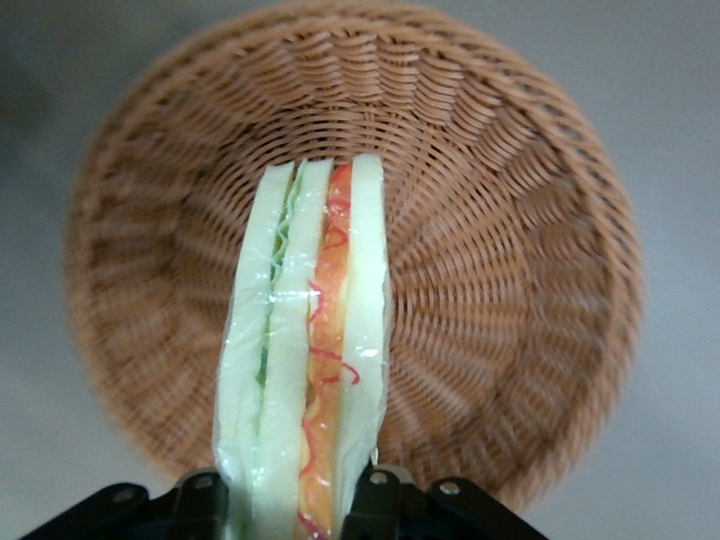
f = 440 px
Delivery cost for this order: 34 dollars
Question: For the log: distance between the spot at [560, 200] and the sandwich at [311, 349]?
Answer: 15.4cm

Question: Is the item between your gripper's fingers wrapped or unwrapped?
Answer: Wrapped in clear plastic

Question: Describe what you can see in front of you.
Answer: My black gripper is holding a sandwich in clear plastic wrap, with white bread and green and orange-red fillings. Behind it is a round, woven brown basket on a plain grey surface. Apart from the sandwich, the basket looks empty.

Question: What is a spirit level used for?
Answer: A spirit level is used to check whether a surface is perfectly horizontal or vertical.

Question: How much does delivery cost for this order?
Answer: 34 dollars

Question: Please report the distance between the lens and the sandwich at [311, 349].
Answer: 12.5cm

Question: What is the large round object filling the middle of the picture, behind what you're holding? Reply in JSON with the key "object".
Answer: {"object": "woven basket"}

